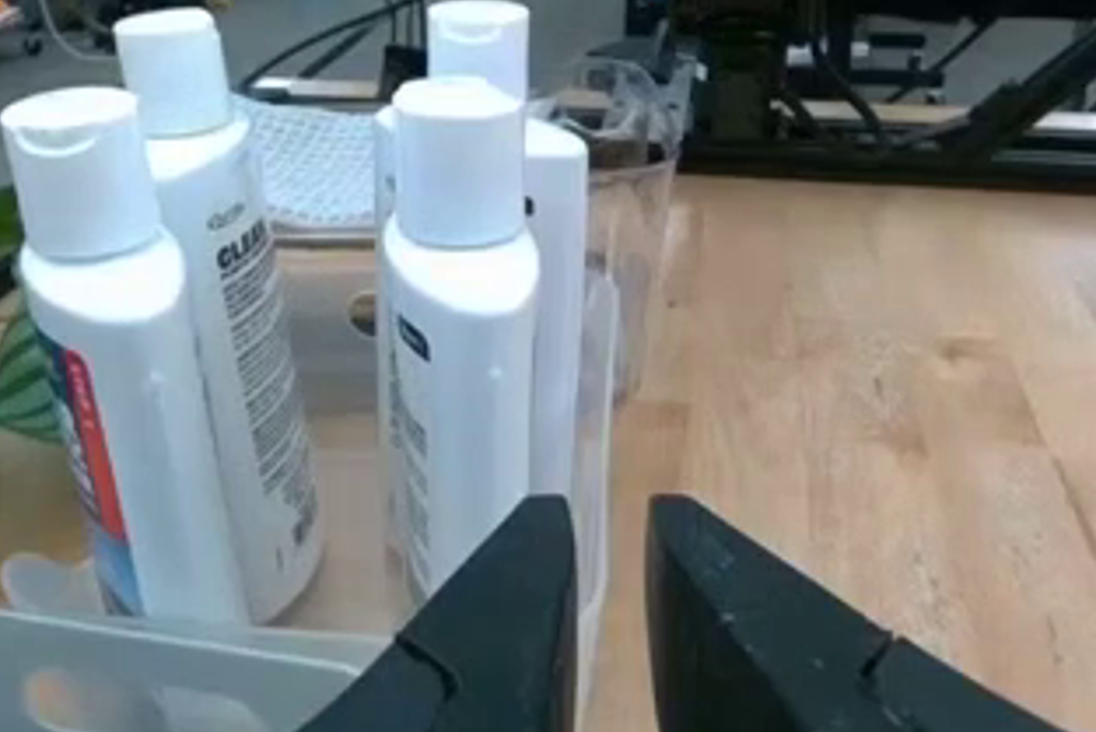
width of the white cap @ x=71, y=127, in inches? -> Approximately 1.0 inches.
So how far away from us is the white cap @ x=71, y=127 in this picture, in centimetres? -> Maybe 22.0 centimetres.
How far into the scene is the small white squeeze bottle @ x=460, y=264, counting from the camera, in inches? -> Roughly 9.6 inches.
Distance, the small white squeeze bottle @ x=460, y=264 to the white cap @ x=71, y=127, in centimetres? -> 8.3 centimetres
